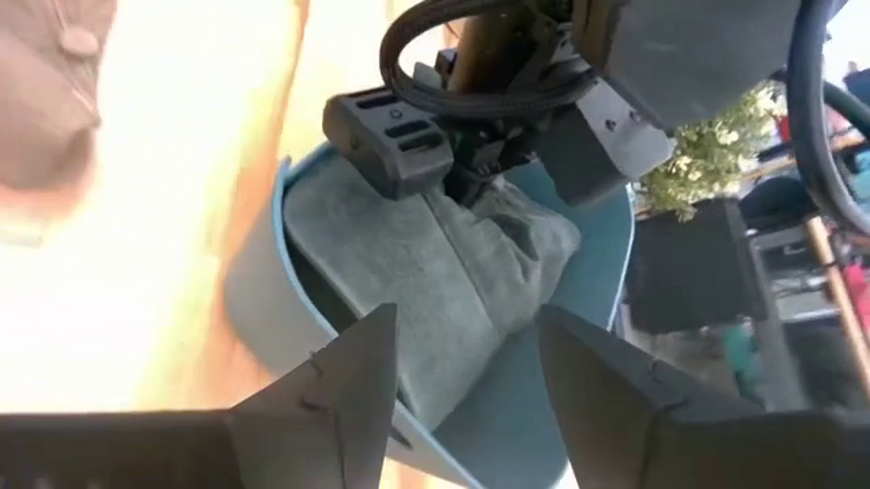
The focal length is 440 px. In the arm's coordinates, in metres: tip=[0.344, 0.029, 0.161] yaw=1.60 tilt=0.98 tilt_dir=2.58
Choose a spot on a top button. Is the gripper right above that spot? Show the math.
Top button: pixel (79, 42)
Spot straight below the gripper: (244, 379)
Gap right in the image: about -0.111 m
Gap up in the image: about 0.152 m
Image right, in the arm's axes = (cos(yaw), sin(yaw)) = (cos(1.60), sin(1.60)) = (-0.029, 1.000)
Image up, in the arm's axes = (-sin(yaw), cos(yaw)) = (-1.000, -0.029)
Move = gap right * image right + gap up * image up = -0.111 * (-0.029, 1.000) + 0.152 * (-1.000, -0.029) = (-0.149, -0.115) m
Target = tip + move = (0.344, 0.029) + (-0.149, -0.115) = (0.195, -0.086) m
Distance to move = sqrt((-0.149)^2 + (-0.115)^2) = 0.188 m
Lined up (within 0.02 m)? 0.188 >= 0.02, so no
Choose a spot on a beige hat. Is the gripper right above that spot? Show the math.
Beige hat: pixel (52, 29)
Spot straight below the gripper: (244, 379)
Gap right in the image: about -0.122 m
Gap up in the image: about 0.154 m
Image right, in the arm's axes = (cos(yaw), sin(yaw)) = (cos(1.60), sin(1.60)) = (-0.029, 1.000)
Image up, in the arm's axes = (-sin(yaw), cos(yaw)) = (-1.000, -0.029)
Move = gap right * image right + gap up * image up = -0.122 * (-0.029, 1.000) + 0.154 * (-1.000, -0.029) = (-0.150, -0.126) m
Target = tip + move = (0.344, 0.029) + (-0.150, -0.126) = (0.194, -0.097) m
Distance to move = sqrt((-0.150)^2 + (-0.126)^2) = 0.196 m
Lined up (within 0.02 m)? 0.196 >= 0.02, so no
